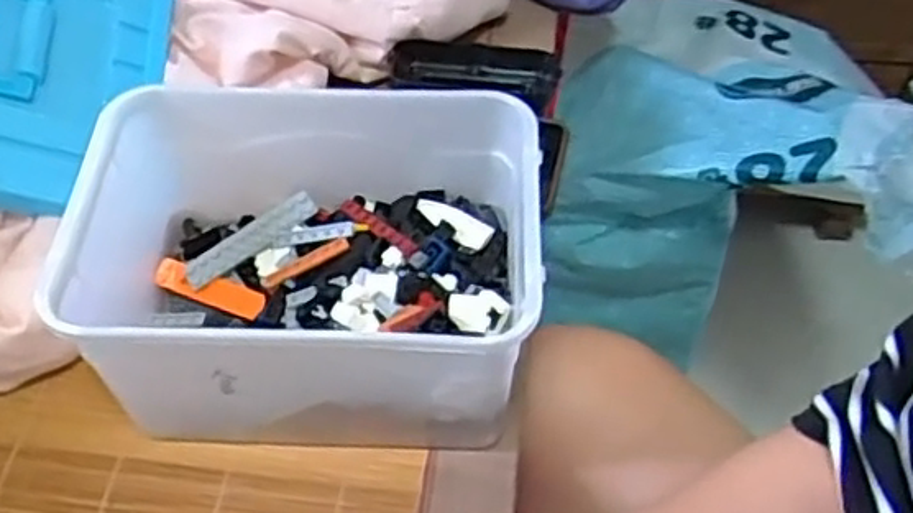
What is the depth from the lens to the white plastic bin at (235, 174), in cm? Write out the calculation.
Opposite edges: (44, 267), (544, 267)
Physical span across the line of sight ≈ 25.6 cm
Span in the image = 544 − 44 = 500 px
Focal length ≈ 930 px
Distance = focal length × physical span / span in the image = 930 × 25.6 / 500 = 47.6 cm
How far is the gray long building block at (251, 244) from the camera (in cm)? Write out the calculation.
Opposite edges: (187, 281), (314, 202)
Physical span across the line of sight ≈ 8.3 cm
Span in the image = √((314 − 187)² + (281 − 202)²) = 150 px
Distance = focal length × physical span / span in the image = 930 × 8.3 / 150 = 51.5 cm
